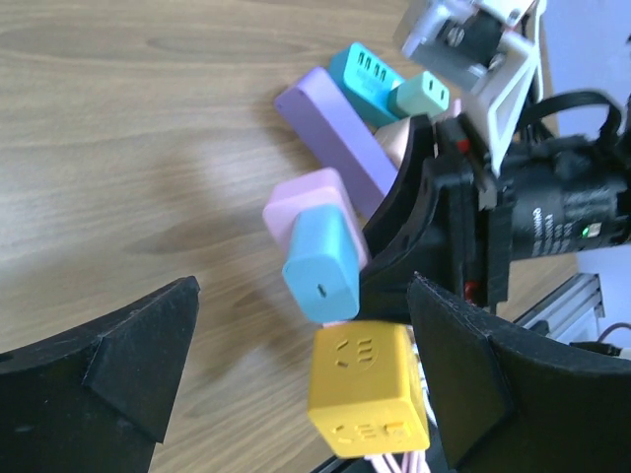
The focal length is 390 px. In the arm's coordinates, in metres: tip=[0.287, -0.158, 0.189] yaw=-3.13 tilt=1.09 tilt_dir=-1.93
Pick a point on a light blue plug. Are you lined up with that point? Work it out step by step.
Light blue plug: at (320, 270)
Going straight down, the gripper lands at: (176, 280)
Gap right in the picture ≈ 0.015 m
Gap up in the picture ≈ 0.006 m
Picture right, in the arm's axes = (cos(yaw), sin(yaw)) = (cos(-3.13), sin(-3.13)) = (-1.000, -0.012)
Picture up, in the arm's axes = (-sin(yaw), cos(yaw)) = (0.012, -1.000)
Move = gap right · picture right + gap up · picture up = 0.015 · (-1.000, -0.012) + 0.006 · (0.012, -1.000) = (-0.015, -0.006) m
New position = tip + move = (0.287, -0.158) + (-0.015, -0.006) = (0.272, -0.164) m
Distance to move = √((-0.015)² + (-0.006)²) = 0.016 m
Lined up (within 0.02 m)? 0.016 < 0.02, so yes
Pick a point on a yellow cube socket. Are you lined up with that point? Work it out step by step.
Yellow cube socket: at (367, 409)
Going straight down, the gripper lands at: (176, 280)
Gap right in the picture ≈ 0.060 m
Gap up in the picture ≈ -0.068 m
Picture right, in the arm's axes = (cos(yaw), sin(yaw)) = (cos(-3.13), sin(-3.13)) = (-1.000, -0.012)
Picture up, in the arm's axes = (-sin(yaw), cos(yaw)) = (0.012, -1.000)
Move = gap right · picture right + gap up · picture up = 0.060 · (-1.000, -0.012) + (-0.068) · (0.012, -1.000) = (-0.061, 0.067) m
New position = tip + move = (0.287, -0.158) + (-0.061, 0.067) = (0.226, -0.091) m
Distance to move = √((-0.061)² + 0.067²) = 0.091 m
Lined up (within 0.02 m)? 0.091 ≥ 0.02, so no
